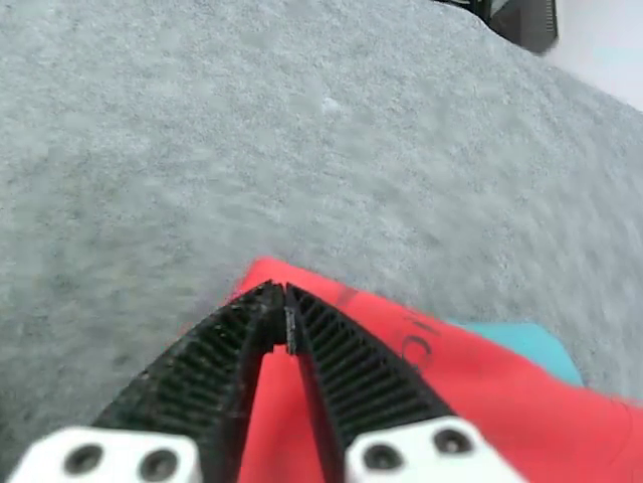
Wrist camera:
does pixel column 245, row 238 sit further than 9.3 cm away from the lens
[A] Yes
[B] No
[A]
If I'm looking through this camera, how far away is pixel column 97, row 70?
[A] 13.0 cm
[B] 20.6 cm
[B]
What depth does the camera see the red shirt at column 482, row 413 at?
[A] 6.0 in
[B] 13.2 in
[A]
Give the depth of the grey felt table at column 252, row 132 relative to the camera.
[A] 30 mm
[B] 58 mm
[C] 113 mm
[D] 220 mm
[D]
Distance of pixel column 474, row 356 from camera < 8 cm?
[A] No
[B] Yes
[A]
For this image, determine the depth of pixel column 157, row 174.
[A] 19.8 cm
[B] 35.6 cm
[A]
